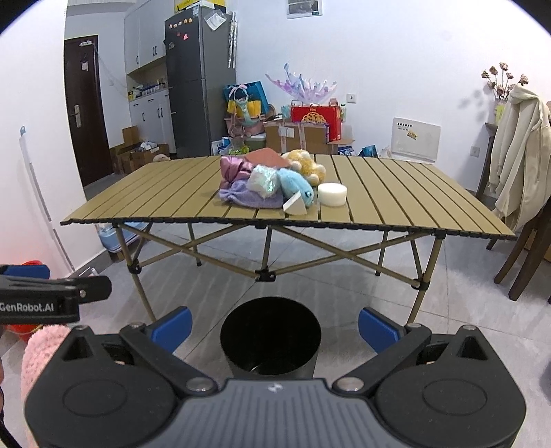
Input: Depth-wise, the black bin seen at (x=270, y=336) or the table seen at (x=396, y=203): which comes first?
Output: table
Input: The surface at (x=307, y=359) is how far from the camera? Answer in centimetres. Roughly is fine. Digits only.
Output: 63
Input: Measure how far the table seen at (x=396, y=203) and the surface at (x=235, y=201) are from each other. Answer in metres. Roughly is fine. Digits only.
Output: 0.35
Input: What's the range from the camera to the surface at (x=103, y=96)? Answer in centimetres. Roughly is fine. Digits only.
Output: 246
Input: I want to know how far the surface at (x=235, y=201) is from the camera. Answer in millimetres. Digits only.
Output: 512
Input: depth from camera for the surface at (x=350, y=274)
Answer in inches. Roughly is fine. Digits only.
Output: 43
